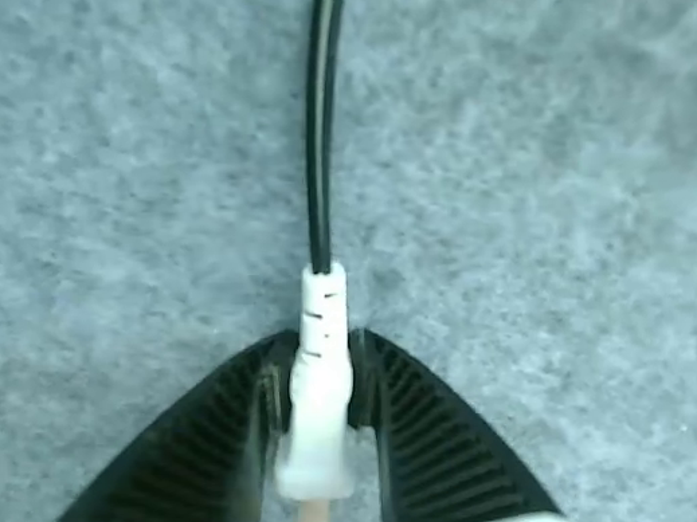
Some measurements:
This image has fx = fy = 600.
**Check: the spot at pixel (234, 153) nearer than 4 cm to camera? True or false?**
False

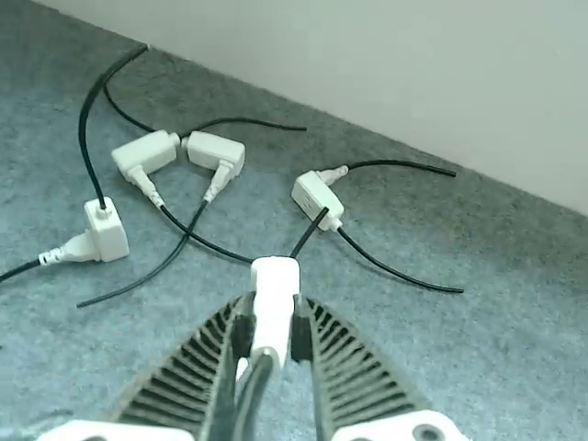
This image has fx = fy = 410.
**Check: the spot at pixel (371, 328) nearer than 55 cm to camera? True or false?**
True

